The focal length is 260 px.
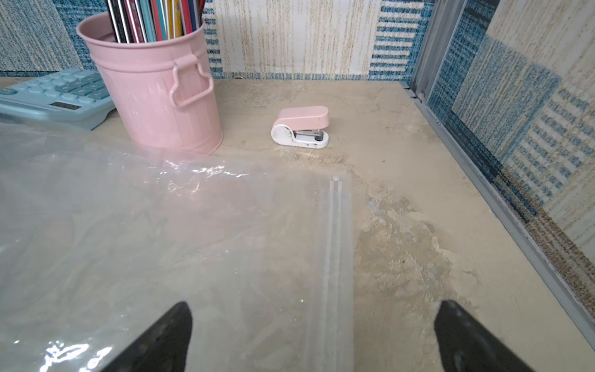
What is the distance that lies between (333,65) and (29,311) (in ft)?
1.469

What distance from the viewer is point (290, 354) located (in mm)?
171

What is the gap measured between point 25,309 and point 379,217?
0.268 m

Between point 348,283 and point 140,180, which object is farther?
point 140,180

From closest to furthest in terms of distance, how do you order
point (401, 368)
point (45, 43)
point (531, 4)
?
point (401, 368) < point (531, 4) < point (45, 43)

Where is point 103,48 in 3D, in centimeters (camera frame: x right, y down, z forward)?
(-14.5, -9.7, 20.1)

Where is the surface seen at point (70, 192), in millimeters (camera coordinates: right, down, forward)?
(-207, 5, 253)

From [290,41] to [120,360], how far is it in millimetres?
437

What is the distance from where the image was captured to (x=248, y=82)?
16.02 inches

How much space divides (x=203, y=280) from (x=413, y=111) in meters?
0.336

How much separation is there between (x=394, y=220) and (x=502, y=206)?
0.188m

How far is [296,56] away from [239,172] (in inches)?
10.03

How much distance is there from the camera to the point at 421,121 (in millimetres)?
352

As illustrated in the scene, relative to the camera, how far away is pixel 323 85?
41.3cm

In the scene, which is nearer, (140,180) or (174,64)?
(174,64)

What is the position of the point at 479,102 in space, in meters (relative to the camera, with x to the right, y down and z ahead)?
(0.259, -0.111, 0.348)

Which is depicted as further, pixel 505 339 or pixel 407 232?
pixel 407 232

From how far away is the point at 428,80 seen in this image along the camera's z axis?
1.454ft

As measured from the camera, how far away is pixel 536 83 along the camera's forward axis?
0.873 feet

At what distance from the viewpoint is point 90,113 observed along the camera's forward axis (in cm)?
30.5

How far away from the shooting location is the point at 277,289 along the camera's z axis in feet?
0.650

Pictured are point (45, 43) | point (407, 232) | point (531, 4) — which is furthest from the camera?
point (45, 43)

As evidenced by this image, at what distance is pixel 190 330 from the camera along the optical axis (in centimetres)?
10.2
